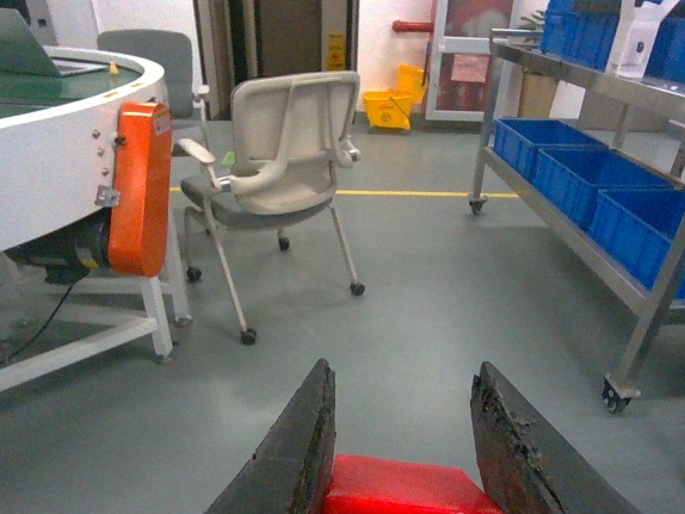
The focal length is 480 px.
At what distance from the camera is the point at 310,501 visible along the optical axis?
7.4 centimetres

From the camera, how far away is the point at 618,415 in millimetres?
1417

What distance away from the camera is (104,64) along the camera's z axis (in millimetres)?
1868

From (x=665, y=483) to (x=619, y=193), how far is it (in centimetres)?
90.5

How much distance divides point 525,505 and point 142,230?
1258 millimetres

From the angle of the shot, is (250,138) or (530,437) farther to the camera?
(250,138)

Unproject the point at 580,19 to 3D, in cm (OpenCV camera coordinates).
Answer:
(92.3, -92.3, 184.7)

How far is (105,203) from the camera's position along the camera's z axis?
1.187 m

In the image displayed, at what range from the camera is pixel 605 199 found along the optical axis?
1523 mm

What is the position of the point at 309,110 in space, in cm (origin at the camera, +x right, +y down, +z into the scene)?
(-9.8, -43.7, 144.3)

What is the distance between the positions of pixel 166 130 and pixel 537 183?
1464mm

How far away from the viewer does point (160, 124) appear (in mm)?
1246

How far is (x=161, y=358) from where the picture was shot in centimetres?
160.6

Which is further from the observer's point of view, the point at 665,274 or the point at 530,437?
the point at 665,274

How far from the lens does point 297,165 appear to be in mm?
1546

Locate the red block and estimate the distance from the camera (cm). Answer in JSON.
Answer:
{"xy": [406, 508], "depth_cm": 7.6}

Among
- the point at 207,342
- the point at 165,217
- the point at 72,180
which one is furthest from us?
the point at 207,342

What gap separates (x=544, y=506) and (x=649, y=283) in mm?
1516
